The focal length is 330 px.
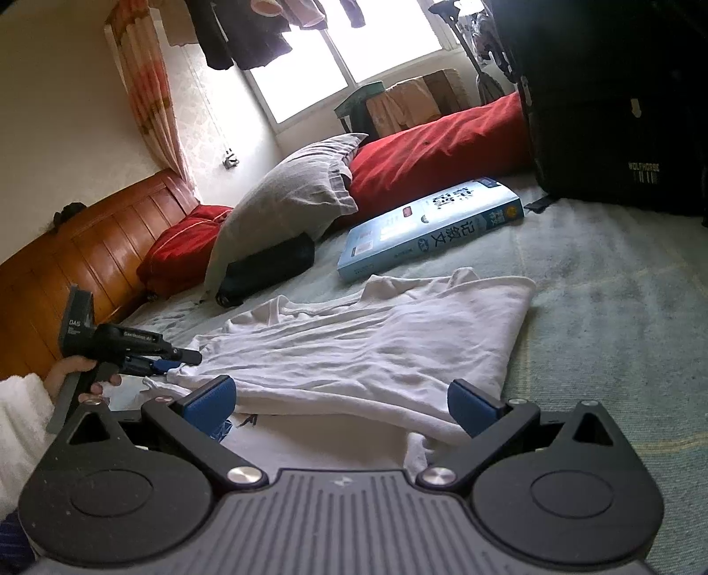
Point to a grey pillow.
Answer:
(292,199)

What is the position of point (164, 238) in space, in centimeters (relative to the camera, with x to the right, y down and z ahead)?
(-71.1, -26.0, 116.4)

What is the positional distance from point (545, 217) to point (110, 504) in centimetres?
42.7

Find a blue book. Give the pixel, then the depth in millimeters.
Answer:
(425, 231), 401 millimeters

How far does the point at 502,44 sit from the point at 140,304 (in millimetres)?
1566

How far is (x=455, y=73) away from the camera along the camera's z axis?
140.2 centimetres

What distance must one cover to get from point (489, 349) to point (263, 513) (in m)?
0.177

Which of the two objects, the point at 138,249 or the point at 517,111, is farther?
the point at 138,249

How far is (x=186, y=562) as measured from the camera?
3.2cm

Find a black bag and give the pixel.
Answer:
(619, 110)

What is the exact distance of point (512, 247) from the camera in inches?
12.04

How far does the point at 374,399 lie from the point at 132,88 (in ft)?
7.015

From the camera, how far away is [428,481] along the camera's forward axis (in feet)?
0.185

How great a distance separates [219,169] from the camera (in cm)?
201.6

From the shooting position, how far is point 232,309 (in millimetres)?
589

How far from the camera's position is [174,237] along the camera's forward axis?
3.718 ft

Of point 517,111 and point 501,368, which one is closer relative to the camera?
point 501,368

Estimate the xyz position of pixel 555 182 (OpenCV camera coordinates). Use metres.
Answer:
(0.293, -0.167, 0.362)

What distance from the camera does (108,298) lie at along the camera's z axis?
1193 mm

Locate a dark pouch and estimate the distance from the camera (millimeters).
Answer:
(265, 266), 612 millimeters

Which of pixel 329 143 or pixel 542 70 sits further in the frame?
pixel 329 143
